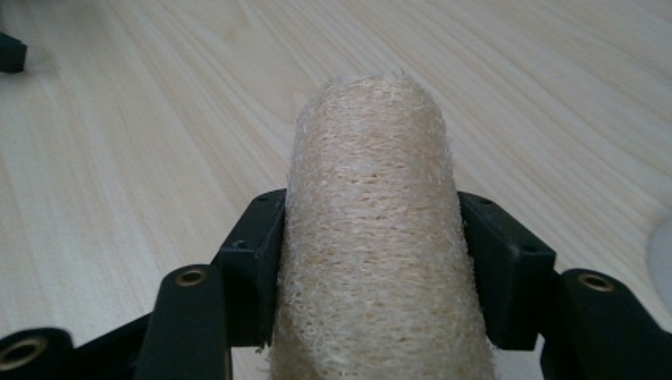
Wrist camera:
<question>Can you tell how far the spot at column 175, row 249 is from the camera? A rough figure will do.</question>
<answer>~6 in.</answer>
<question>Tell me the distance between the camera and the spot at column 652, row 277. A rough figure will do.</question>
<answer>~6 in.</answer>
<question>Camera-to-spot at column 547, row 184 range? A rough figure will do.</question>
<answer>~7 in.</answer>
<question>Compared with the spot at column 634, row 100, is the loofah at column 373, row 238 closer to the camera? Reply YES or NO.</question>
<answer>YES.</answer>
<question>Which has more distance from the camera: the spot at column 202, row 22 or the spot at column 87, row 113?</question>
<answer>The spot at column 202, row 22.</answer>
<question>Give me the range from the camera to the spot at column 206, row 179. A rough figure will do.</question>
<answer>~7 in.</answer>
